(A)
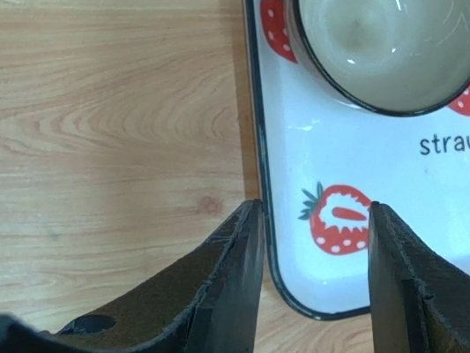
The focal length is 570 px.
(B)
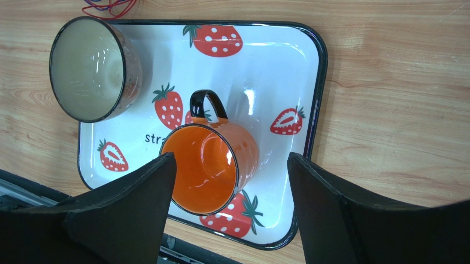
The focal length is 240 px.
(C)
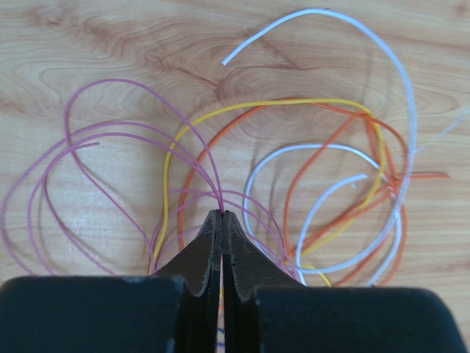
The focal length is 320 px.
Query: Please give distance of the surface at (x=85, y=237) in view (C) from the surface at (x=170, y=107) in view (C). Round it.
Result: Approximately 8 centimetres.
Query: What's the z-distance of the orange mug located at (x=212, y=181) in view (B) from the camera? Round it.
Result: 29 centimetres.
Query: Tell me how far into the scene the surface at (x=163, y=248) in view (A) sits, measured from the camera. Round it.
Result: 35 centimetres.
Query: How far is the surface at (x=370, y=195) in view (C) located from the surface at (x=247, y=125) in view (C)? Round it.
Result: 9 centimetres
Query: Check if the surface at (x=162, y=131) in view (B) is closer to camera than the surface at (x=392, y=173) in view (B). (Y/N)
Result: N.
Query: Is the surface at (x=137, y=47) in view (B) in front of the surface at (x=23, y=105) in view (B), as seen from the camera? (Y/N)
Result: Y.
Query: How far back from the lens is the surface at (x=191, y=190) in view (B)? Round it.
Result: Approximately 26 centimetres.
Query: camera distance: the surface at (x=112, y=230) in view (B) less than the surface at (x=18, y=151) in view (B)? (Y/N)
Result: Y.
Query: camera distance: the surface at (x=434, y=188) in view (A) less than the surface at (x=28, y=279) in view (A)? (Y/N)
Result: N.
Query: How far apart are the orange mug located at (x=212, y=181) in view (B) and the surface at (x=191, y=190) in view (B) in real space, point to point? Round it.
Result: About 4 centimetres.
